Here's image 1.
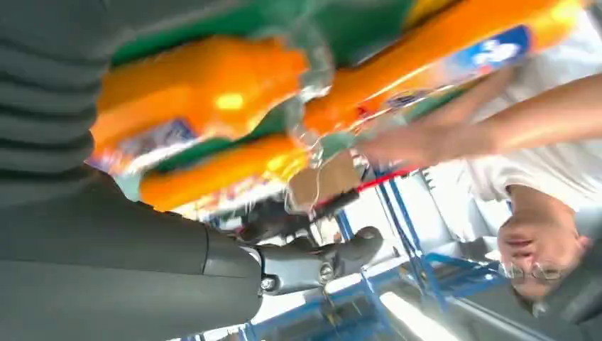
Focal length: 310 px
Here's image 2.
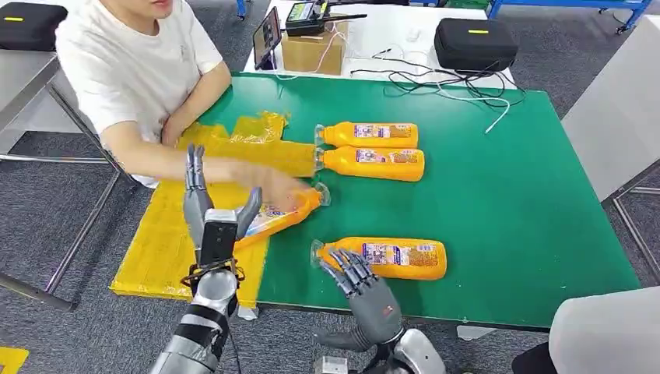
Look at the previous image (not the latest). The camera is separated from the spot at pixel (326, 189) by 999 mm.
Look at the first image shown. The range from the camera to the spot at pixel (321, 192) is 998 mm.
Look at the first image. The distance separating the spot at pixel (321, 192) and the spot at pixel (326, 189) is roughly 19 mm.
